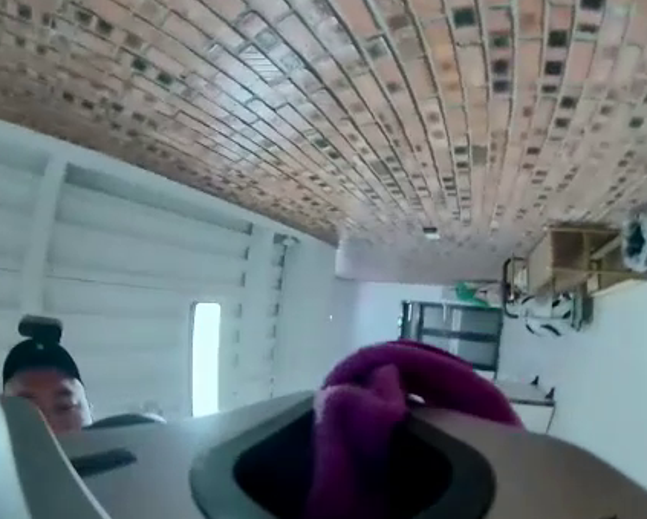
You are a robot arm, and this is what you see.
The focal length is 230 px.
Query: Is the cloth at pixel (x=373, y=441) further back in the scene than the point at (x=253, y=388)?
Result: Nope
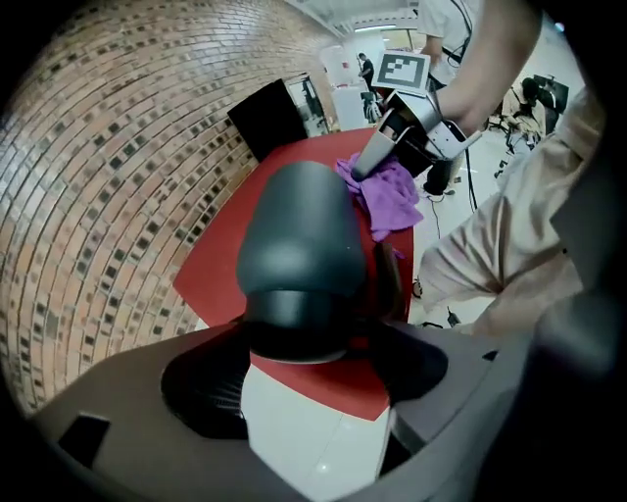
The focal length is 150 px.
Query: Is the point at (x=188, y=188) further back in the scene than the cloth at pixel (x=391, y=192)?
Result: Yep
